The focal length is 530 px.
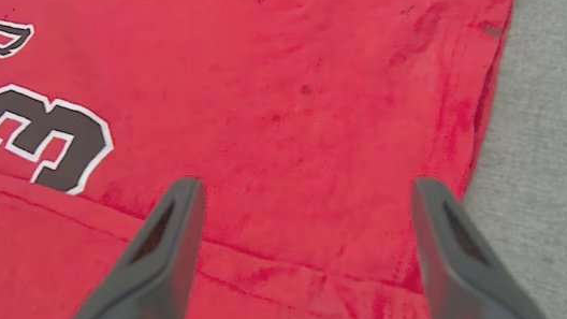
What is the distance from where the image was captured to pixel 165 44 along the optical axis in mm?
258

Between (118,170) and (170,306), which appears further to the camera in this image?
(118,170)

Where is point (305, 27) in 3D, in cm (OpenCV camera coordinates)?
(1.0, -6.3, 24.8)

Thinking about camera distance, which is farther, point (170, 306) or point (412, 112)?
point (412, 112)

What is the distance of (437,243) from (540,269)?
0.113 meters

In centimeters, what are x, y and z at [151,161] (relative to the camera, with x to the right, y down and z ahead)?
(-5.5, 0.1, 22.1)

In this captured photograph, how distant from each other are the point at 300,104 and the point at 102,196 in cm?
9.0

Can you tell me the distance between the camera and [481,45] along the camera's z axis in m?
0.223

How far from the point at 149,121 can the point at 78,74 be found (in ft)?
0.169

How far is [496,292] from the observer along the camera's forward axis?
7.6 cm

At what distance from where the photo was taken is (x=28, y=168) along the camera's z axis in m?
0.229

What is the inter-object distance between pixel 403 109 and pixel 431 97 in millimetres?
13

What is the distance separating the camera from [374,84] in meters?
0.225

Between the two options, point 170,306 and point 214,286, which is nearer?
point 170,306

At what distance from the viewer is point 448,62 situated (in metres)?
0.224

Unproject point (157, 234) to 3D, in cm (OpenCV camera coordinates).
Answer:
(-2.2, 1.3, 9.2)

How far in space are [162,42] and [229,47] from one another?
36mm

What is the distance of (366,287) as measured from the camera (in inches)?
7.05

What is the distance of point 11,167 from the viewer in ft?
0.762

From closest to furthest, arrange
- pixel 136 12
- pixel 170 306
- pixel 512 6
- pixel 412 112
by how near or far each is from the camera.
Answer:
pixel 170 306 → pixel 412 112 → pixel 512 6 → pixel 136 12

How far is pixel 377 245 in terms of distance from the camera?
0.616 feet

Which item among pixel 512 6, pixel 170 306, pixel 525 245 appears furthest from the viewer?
pixel 512 6

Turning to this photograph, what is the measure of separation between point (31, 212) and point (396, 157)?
0.486ft
